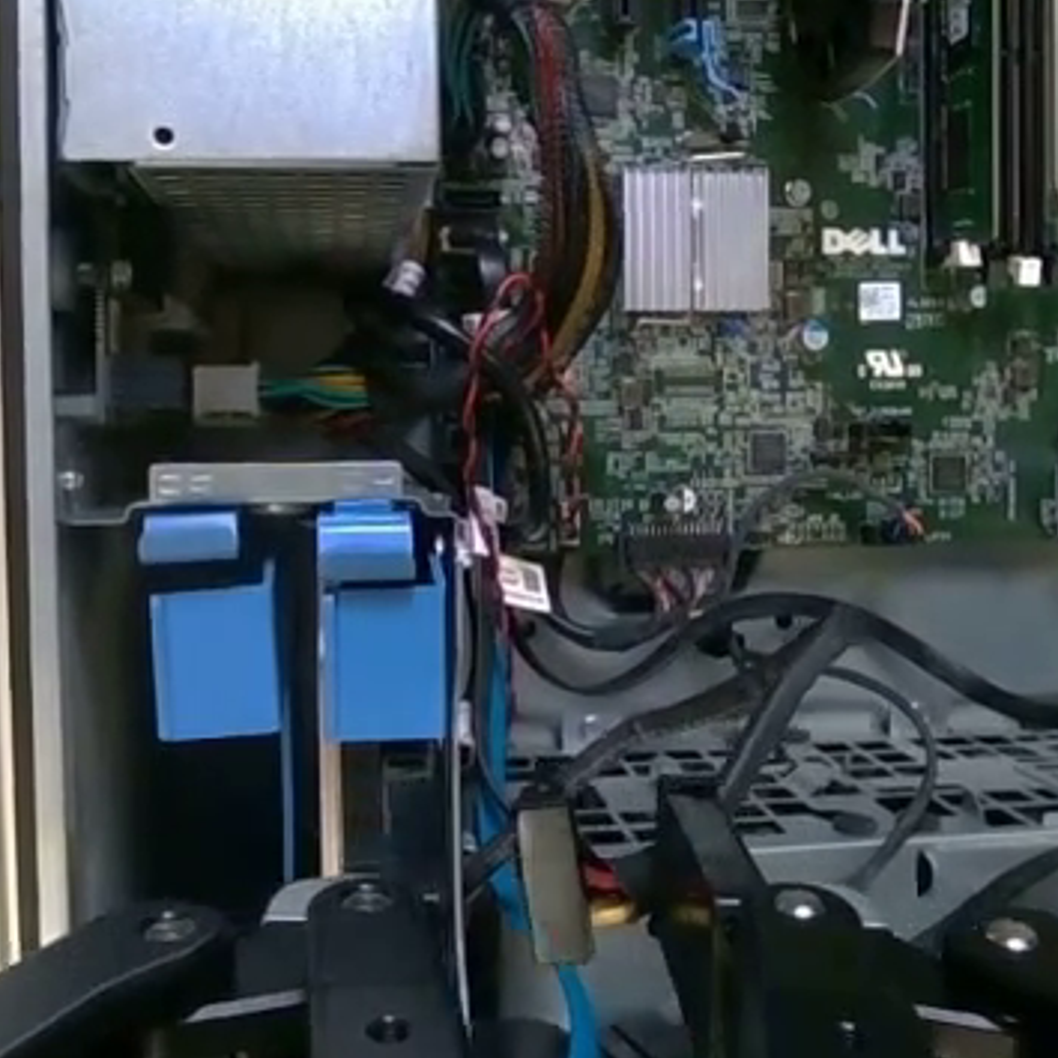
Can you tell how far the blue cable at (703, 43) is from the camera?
33.9 centimetres
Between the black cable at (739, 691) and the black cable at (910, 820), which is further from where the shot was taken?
the black cable at (739, 691)
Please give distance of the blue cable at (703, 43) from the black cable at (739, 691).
19.2 centimetres
